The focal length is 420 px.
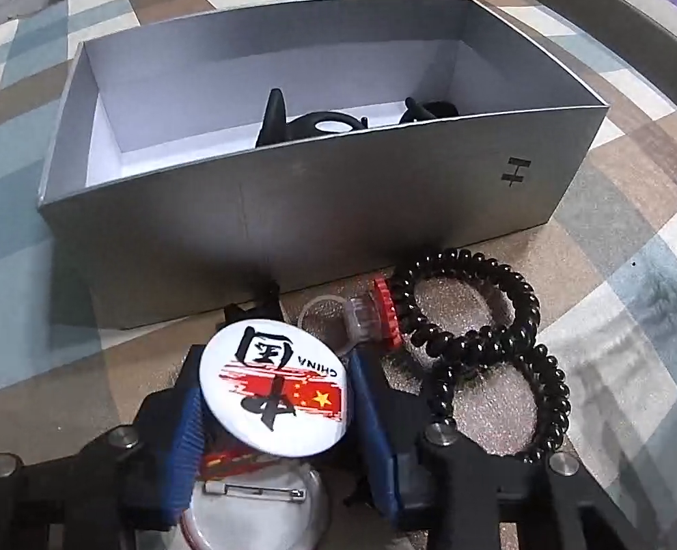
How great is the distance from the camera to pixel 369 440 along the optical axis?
8.9 cm

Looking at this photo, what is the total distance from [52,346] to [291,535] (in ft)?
0.340

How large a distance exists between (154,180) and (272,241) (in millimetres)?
42

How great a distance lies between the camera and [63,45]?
0.255m

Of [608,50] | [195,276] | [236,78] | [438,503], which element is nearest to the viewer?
[438,503]

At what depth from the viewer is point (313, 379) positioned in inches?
4.21

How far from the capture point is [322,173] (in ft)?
0.346

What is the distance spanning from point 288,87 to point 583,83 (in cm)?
12.9

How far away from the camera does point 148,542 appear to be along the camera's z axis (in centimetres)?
9.4

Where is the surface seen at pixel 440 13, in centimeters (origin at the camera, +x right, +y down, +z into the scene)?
(5.3, -12.3, 16.9)

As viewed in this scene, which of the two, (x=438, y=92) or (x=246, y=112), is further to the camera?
(x=438, y=92)

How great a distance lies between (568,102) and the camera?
0.136 metres

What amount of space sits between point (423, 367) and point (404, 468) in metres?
0.060

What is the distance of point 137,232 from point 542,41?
35.9 centimetres

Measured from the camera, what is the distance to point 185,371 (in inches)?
3.91

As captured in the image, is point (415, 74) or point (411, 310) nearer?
point (411, 310)

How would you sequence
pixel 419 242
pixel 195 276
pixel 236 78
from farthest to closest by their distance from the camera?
pixel 236 78 → pixel 419 242 → pixel 195 276

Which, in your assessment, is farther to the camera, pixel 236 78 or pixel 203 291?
pixel 236 78

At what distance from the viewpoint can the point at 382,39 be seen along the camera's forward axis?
0.174 meters

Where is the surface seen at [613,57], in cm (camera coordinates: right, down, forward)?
(28.1, -20.4, 30.7)

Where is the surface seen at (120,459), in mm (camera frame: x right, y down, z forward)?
(-41, 37, 68)

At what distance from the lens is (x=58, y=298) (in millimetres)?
134

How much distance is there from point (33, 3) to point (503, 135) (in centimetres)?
166.5
